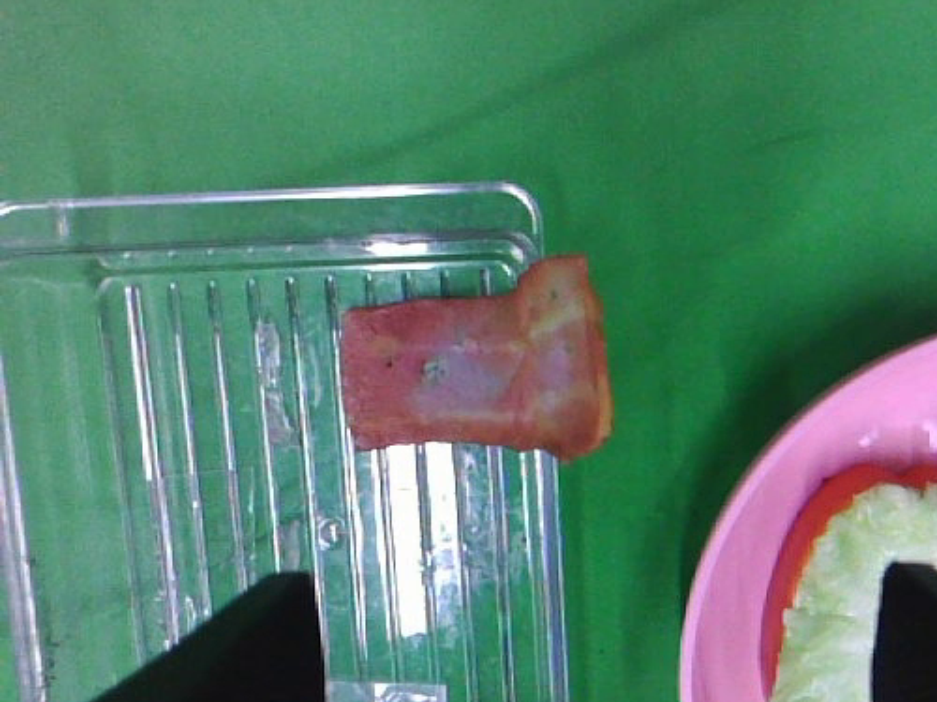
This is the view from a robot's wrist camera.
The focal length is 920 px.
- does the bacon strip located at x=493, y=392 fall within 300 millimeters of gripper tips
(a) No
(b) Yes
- b
